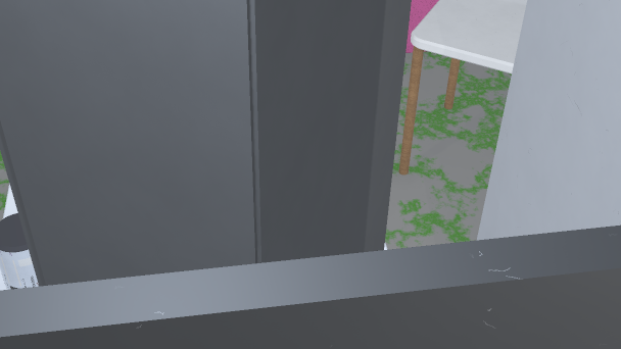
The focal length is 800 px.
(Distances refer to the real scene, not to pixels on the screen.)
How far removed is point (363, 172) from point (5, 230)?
43.2 cm

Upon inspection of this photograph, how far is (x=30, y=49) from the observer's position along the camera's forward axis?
21.94 inches

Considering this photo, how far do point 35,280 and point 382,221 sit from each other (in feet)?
1.365

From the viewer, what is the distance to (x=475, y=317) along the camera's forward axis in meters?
0.284

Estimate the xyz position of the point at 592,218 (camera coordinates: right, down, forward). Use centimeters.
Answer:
(40.5, 6.4, 116.6)

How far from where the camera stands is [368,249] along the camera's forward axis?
91.8 cm

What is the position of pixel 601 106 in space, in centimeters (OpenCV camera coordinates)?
(39.8, -9.3, 111.2)

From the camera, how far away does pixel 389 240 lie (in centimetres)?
216.0

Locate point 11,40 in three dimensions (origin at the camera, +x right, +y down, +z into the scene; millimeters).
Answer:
(-212, -95, 560)

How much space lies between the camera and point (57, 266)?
2.351 ft

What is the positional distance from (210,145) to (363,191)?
0.308 m

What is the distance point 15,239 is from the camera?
914mm

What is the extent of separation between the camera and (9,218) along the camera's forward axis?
3.084ft

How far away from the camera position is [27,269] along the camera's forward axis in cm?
92.6

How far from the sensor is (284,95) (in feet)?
1.773
